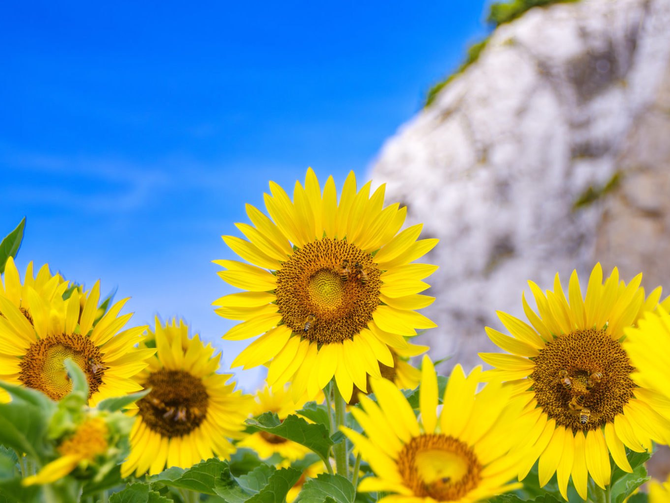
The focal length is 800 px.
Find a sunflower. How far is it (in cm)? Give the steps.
Position in the image: (582, 379)
Edges: (573, 273), (586, 495)
Apparent span = sqrt((586 - 573)^2 + (495 - 273)^2) = 222 px
Real span ≈ 14.0 cm
Distance = focal length * real span / apparent span = 800 * 14.0 / 222 = 50.5 cm
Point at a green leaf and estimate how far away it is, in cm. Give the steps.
Position in the image: (296, 432)
Edges: (247, 419), (332, 445)
Apparent span = sqrt((332 - 247)^2 + (445 - 419)^2) = 89 px
Real span ≈ 5.6 cm
Distance = focal length * real span / apparent span = 800 * 5.6 / 89 = 50.3 cm
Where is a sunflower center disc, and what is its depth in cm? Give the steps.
Position in the image: (328, 291)
Edges: (281, 313), (376, 266)
Apparent span = sqrt((376 - 281)^2 + (313 - 266)^2) = 106 px
Real span ≈ 7.3 cm
Distance = focal length * real span / apparent span = 800 * 7.3 / 106 = 55.1 cm
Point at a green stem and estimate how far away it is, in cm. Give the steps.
Position in the image: (338, 424)
Edges: (334, 377), (343, 476)
Apparent span = sqrt((343 - 334)^2 + (476 - 377)^2) = 99 px
Real span ≈ 6.6 cm
Distance = focal length * real span / apparent span = 800 * 6.6 / 99 = 53.3 cm
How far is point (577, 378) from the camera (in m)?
0.500
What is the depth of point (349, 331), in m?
0.546
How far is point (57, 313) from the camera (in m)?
0.514
